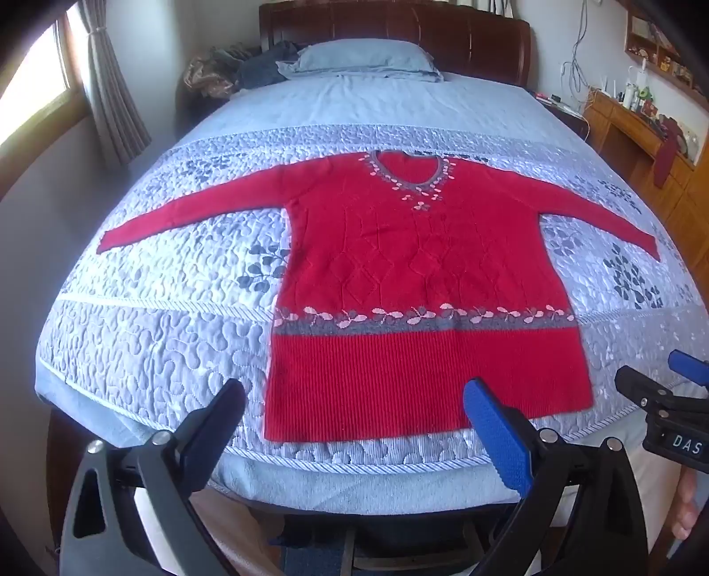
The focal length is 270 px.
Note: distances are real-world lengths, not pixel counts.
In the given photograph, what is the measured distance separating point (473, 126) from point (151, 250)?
0.934 m

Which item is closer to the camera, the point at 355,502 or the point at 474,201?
the point at 355,502

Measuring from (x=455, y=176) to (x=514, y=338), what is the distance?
38.3 cm

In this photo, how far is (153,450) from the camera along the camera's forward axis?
0.188 feet

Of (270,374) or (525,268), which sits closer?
(270,374)

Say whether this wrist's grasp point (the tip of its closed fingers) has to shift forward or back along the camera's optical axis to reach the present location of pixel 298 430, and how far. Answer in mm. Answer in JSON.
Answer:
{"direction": "forward", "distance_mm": 101}

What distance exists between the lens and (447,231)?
15.34 inches

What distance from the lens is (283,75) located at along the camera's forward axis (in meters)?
1.008

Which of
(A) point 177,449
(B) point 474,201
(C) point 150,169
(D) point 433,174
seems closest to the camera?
(A) point 177,449

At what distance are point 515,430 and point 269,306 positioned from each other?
0.947 ft

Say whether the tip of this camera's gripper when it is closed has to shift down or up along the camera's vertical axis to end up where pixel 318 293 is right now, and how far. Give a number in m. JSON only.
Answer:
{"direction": "up", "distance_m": 0.044}

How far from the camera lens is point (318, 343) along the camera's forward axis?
0.926 feet

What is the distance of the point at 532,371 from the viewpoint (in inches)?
10.05

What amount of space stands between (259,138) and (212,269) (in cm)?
50.4

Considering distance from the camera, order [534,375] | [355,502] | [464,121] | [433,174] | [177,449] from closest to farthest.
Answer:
1. [177,449]
2. [355,502]
3. [534,375]
4. [433,174]
5. [464,121]

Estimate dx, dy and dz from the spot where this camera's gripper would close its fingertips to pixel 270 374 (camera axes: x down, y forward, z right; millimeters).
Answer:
(39, 131, -84)

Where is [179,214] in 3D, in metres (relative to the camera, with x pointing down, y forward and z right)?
(-0.171, 0.434, -0.341)

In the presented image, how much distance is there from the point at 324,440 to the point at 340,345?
99 mm

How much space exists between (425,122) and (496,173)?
0.339 m

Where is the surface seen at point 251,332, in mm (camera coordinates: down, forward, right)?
(35, 291, -116)

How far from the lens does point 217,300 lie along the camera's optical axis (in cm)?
31.6

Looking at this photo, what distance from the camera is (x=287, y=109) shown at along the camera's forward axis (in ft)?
2.555

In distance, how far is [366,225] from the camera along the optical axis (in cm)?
39.7

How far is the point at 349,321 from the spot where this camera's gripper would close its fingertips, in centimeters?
16.7

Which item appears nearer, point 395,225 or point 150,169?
point 395,225

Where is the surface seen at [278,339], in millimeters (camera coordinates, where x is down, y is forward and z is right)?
(40, 283, -81)

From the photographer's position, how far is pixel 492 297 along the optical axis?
0.316 m
